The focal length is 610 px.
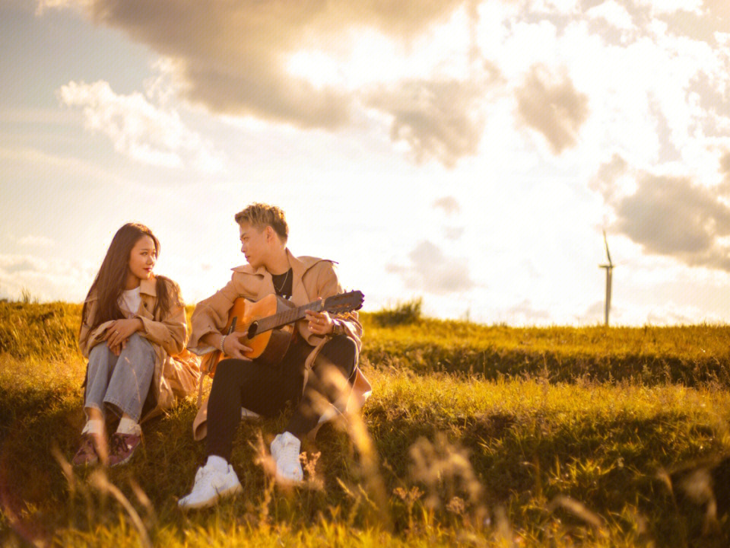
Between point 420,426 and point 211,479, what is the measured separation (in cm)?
182

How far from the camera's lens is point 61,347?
9.15 meters

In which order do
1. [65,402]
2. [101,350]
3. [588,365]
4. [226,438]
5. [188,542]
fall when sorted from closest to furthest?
[188,542] → [226,438] → [101,350] → [65,402] → [588,365]

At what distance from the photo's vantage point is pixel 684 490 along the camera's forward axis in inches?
170

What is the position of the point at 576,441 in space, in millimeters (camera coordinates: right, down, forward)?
(1656, 1307, 4787)

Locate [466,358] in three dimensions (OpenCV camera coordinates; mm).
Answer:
(1749, 1450, 10520)

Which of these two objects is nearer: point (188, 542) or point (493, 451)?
point (188, 542)

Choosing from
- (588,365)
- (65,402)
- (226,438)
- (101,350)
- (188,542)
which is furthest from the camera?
(588,365)

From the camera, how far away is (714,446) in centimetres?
464

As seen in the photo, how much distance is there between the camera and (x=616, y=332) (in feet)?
41.7

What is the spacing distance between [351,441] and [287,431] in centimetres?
79

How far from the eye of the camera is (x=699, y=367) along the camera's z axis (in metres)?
9.23

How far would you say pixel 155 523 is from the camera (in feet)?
11.7

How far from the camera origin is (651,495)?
4277mm

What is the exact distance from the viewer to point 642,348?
10.4m

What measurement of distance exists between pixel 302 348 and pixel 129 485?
173cm

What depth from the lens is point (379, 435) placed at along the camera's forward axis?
201 inches

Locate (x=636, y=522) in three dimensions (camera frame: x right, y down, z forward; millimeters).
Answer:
(1703, 1556, 3839)

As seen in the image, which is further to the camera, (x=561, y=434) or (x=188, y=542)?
(x=561, y=434)

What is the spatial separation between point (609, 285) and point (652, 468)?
23.9 m

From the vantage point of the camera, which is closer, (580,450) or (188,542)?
(188,542)

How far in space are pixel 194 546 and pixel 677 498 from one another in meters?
3.28

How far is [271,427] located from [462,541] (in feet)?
7.18
